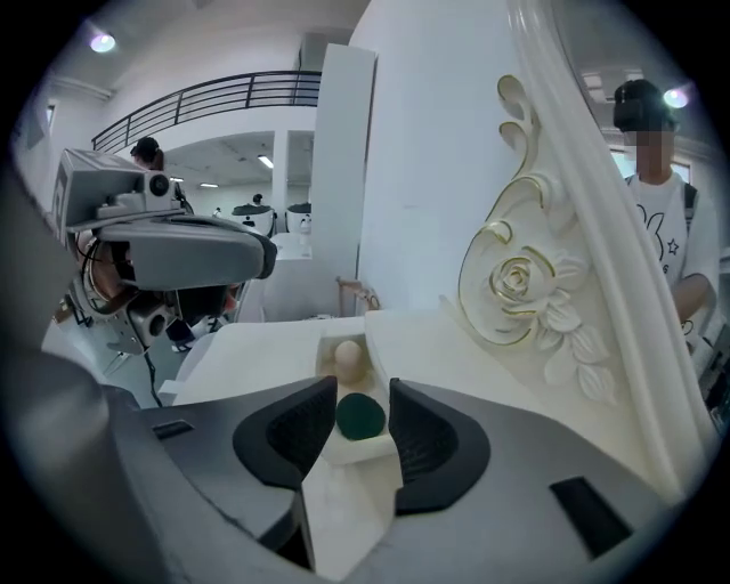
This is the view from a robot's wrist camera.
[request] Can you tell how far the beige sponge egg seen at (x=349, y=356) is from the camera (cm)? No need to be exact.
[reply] approximately 20 centimeters
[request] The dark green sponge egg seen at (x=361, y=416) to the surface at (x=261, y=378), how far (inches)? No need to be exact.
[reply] approximately 6 inches
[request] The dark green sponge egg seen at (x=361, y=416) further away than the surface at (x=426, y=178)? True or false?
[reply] false
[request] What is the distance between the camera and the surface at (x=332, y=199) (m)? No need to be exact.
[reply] approximately 0.76 meters
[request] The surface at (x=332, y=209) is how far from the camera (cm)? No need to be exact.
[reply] approximately 78 centimeters
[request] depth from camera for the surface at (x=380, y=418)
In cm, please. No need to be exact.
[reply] approximately 17 centimeters
